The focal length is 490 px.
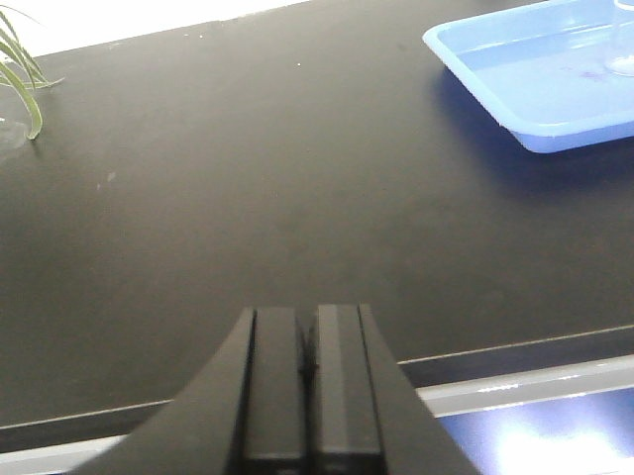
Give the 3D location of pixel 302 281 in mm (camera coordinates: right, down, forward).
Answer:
(-2, 40, 302)

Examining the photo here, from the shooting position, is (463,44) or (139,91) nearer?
(463,44)

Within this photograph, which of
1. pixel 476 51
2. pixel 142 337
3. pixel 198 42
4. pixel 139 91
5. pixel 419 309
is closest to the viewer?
pixel 419 309

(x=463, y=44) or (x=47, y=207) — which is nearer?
(x=47, y=207)

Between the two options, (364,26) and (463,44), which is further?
(364,26)

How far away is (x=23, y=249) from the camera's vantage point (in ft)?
1.270

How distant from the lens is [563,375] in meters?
0.257

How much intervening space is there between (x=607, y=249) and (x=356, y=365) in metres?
0.248

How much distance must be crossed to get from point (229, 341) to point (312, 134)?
366mm

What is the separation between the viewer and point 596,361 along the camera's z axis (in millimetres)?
251

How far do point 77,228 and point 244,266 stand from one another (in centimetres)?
16.4

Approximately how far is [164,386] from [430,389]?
140 mm

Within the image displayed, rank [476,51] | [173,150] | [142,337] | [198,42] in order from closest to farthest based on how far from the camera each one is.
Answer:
1. [142,337]
2. [173,150]
3. [476,51]
4. [198,42]

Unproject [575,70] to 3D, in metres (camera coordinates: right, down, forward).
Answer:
(0.248, -0.135, 0.455)

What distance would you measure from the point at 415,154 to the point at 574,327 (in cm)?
18.4

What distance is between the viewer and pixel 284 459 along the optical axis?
73 millimetres

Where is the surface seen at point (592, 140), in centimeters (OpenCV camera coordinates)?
(20.0, -5.4, 34.5)

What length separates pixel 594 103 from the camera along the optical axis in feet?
1.332

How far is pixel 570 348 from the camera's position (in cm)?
24.5

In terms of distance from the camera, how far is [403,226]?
0.325 m

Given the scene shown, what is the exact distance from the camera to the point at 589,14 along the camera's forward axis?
52.3cm

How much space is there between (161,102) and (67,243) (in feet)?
0.809

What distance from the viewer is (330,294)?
0.951ft
